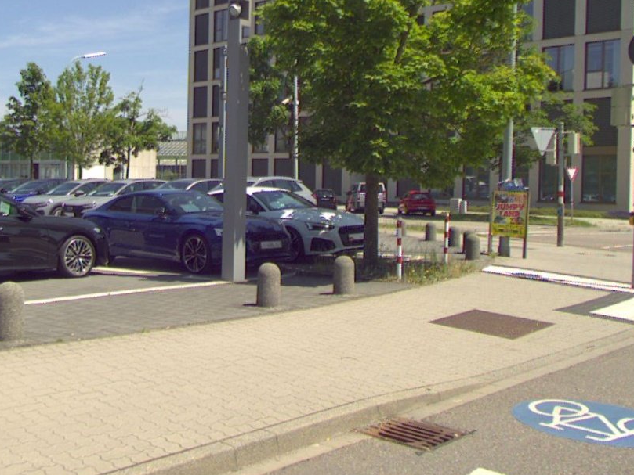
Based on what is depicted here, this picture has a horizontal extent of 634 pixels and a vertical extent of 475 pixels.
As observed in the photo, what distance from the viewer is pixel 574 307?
10097 millimetres

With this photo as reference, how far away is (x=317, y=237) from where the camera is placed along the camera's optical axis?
1436 centimetres

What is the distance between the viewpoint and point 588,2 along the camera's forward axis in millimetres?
54158

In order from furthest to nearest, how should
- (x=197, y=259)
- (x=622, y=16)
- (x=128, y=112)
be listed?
(x=622, y=16) → (x=128, y=112) → (x=197, y=259)

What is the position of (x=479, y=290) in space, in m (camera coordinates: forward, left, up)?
(10.80, -2.01, -0.65)

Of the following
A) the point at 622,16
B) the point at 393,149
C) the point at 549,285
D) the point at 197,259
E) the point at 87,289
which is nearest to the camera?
the point at 87,289

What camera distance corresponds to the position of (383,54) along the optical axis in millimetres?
12335

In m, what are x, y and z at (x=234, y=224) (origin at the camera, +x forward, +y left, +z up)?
(11.49, 1.21, 0.18)

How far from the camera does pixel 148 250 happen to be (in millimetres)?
13406

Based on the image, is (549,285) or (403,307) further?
(549,285)

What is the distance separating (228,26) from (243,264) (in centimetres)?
340

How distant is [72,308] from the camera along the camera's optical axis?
317 inches

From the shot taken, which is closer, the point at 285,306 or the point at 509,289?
the point at 285,306

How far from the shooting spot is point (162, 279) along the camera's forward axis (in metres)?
11.3

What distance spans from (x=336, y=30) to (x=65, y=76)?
26.5 meters

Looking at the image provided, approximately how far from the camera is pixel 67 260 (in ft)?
38.5

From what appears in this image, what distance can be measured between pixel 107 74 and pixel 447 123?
25.0 meters

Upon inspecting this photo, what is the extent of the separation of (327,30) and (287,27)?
1825 millimetres

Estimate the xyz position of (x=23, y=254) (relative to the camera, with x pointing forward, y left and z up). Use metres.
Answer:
(11.07, 4.36, -0.28)

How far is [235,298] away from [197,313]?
1279mm

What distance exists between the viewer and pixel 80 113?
3365 centimetres

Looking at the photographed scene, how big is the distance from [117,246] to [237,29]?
190 inches

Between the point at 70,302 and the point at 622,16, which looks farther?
the point at 622,16
